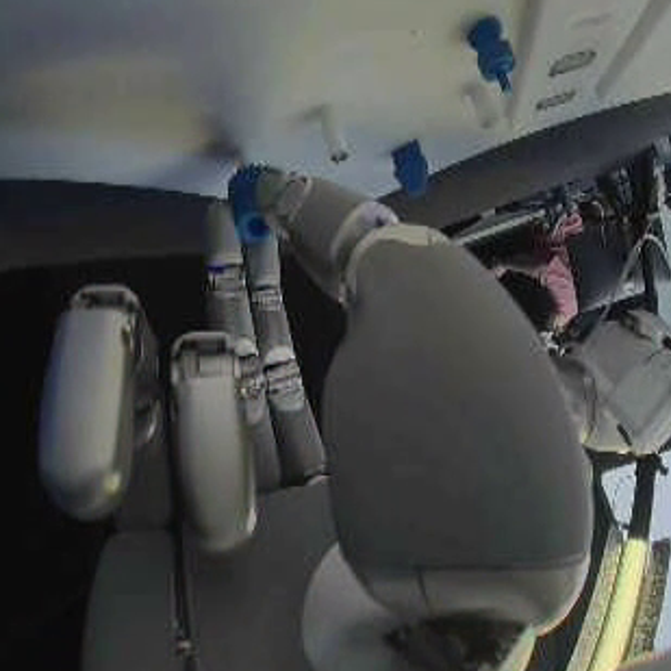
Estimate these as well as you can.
* **farther item, pixel (179,183) vs pixel (163,68):** pixel (179,183)
* **viewer distance to pixel (129,144):** 3 inches
* **distant one of pixel (105,159), pixel (483,155):** pixel (483,155)
* **far object pixel (315,100) vs pixel (550,216):** pixel (550,216)
* **pixel (483,155) → pixel (129,144) length:** 10 inches
* **line length pixel (315,100) to pixel (105,159):** 3 inches
